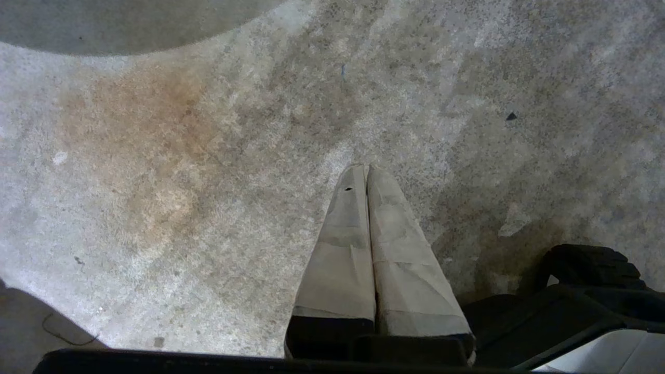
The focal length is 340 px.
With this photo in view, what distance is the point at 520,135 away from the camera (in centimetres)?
48.3

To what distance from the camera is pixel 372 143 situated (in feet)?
1.620

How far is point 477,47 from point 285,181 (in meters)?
0.333

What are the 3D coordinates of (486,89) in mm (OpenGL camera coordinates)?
(217, 147, -472)

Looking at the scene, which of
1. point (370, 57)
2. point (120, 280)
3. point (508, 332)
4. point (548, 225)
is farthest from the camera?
point (120, 280)

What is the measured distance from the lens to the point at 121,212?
0.532 metres

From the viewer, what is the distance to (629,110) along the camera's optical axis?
469mm

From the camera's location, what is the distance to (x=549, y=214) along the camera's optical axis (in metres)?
0.505

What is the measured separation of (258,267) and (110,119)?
1.044 ft

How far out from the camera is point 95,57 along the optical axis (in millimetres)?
485

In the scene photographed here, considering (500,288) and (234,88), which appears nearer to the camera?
(234,88)

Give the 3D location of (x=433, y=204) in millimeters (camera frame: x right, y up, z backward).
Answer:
(153, -18, -509)

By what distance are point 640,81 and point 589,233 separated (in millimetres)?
225

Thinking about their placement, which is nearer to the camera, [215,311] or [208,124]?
[208,124]

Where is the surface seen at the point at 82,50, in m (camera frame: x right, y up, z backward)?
(-0.364, 0.208, -0.484)

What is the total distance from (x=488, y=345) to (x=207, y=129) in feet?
1.485

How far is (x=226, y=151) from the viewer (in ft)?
1.655

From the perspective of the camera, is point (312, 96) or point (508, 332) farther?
point (312, 96)

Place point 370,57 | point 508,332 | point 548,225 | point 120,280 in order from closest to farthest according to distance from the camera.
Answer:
1. point 508,332
2. point 370,57
3. point 548,225
4. point 120,280

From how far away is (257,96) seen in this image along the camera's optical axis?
0.486m

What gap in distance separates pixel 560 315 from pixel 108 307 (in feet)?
2.143

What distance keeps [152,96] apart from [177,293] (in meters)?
0.316

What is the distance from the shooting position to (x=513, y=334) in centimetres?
32.4
